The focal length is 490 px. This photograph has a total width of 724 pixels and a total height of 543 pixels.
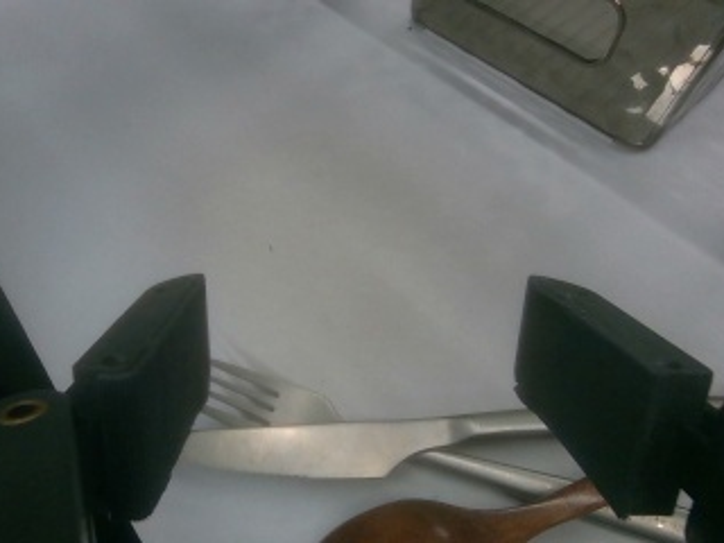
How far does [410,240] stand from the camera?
22.5 cm

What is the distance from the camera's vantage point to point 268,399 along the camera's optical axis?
7.48 inches

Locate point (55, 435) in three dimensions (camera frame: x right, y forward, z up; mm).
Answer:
(-38, 57, -20)

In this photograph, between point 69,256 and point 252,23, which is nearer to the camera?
point 69,256

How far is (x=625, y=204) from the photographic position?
0.230m

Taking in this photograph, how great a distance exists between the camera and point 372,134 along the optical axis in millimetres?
254

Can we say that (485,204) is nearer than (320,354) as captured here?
No

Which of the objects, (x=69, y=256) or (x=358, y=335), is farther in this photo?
(x=69, y=256)

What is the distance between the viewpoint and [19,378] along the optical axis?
0.247m

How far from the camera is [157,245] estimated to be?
0.754ft

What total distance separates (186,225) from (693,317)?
22.2 centimetres

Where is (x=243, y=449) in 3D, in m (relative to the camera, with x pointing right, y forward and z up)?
(-0.043, 0.175, -0.064)

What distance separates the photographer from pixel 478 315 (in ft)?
0.684

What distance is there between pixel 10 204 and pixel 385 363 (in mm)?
214

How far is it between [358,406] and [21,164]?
0.228m

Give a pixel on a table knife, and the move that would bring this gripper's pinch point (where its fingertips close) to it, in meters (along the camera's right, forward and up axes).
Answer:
(347,446), offset (-0.004, 0.065, -0.057)

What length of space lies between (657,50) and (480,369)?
0.462 feet

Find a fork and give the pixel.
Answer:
[252, 397]

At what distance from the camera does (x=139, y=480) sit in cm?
6.6
